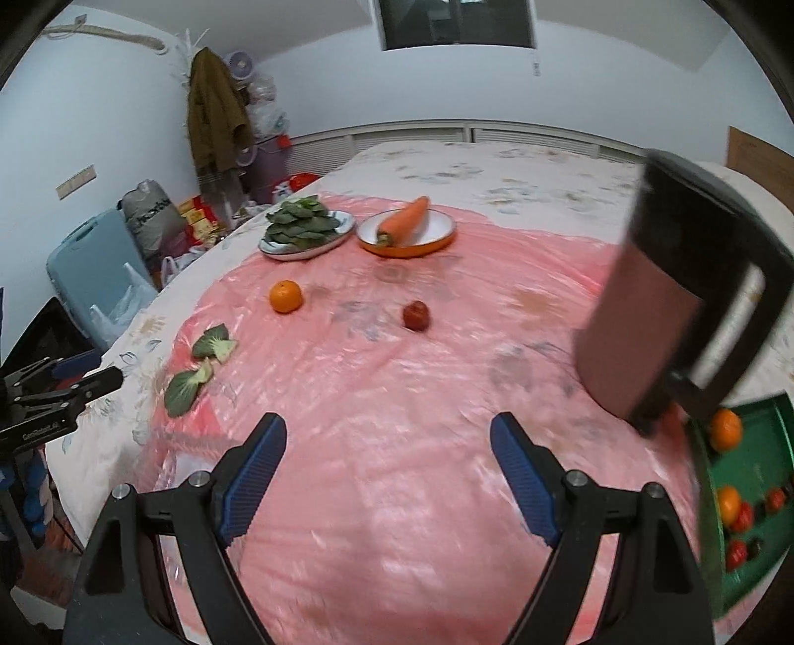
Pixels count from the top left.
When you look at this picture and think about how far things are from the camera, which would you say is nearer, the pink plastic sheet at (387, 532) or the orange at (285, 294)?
the pink plastic sheet
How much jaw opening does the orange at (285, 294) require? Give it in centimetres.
4.4 cm
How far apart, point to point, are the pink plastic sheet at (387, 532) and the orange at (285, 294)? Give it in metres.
0.307 m
